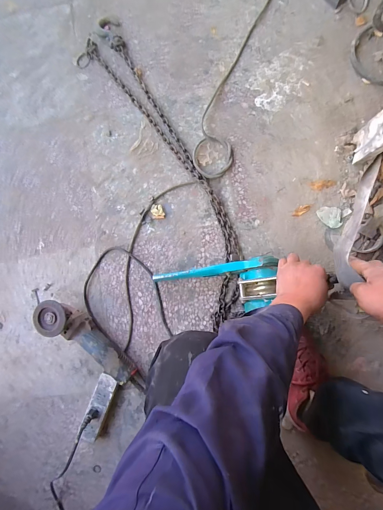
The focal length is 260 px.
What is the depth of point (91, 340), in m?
0.621
